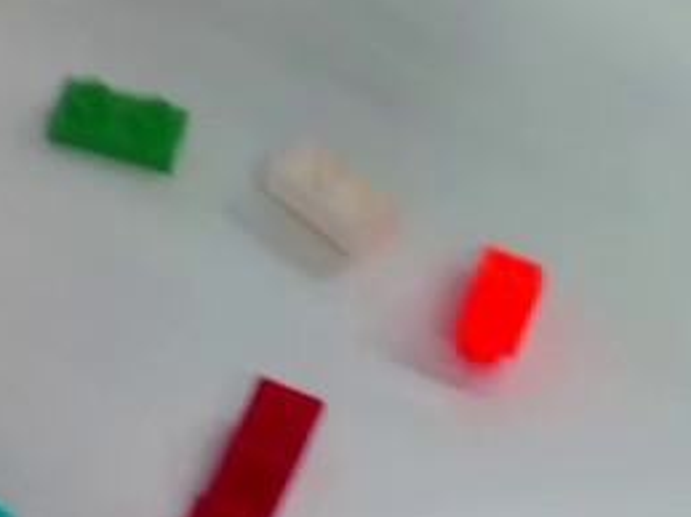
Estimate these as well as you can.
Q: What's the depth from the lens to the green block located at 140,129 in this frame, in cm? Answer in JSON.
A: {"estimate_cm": 39.7}
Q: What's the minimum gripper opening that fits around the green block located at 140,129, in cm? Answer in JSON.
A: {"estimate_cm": 1.6}
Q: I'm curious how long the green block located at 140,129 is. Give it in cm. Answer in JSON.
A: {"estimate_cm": 3.0}
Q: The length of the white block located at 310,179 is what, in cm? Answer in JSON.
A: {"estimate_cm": 3.4}
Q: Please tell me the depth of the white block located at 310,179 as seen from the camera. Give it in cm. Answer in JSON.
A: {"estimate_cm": 40.9}
